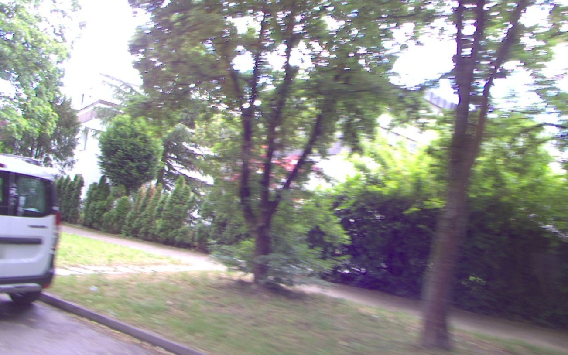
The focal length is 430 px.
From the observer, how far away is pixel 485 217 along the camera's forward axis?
9.41m

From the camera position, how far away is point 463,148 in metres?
5.20

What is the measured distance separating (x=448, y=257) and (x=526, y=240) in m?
6.92

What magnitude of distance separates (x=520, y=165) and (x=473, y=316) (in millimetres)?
3364

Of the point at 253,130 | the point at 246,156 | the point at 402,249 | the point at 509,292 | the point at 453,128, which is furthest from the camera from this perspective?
the point at 402,249

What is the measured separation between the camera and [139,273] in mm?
8503

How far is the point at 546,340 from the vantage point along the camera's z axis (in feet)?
23.2

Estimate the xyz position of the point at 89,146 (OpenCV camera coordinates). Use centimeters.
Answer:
(-1157, -170, 2655)

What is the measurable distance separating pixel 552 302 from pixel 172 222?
1123cm

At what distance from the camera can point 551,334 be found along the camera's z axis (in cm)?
778

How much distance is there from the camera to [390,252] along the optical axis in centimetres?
1095

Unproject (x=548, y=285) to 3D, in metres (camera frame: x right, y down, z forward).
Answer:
(6.36, 2.48, 9.88)

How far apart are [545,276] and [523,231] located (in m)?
1.32

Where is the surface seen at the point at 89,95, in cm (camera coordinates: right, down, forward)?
(-1278, -514, 2961)

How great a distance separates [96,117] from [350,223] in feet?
67.1

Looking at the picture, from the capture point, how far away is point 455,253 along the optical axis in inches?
195

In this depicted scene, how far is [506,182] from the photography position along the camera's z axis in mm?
9482

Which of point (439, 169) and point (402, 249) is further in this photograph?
point (402, 249)

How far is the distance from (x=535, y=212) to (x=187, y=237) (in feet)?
33.2

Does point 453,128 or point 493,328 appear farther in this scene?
point 493,328

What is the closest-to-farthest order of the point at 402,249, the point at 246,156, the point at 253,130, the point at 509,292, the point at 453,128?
the point at 453,128 → the point at 246,156 → the point at 253,130 → the point at 509,292 → the point at 402,249

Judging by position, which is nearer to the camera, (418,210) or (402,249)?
(418,210)

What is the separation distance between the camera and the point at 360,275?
38.1 feet
